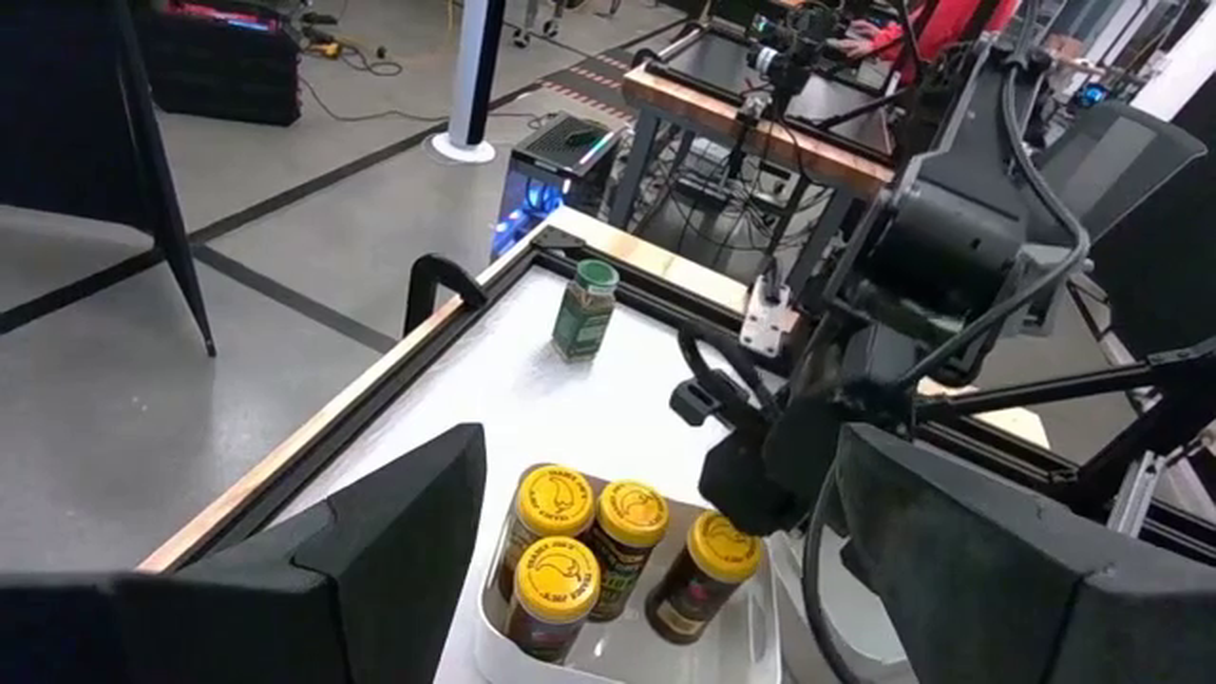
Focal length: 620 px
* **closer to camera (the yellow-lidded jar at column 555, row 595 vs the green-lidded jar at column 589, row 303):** the yellow-lidded jar
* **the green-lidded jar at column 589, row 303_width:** 50 mm
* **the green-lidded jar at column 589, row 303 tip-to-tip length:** 113 mm
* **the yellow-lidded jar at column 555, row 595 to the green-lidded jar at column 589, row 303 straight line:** 341 mm
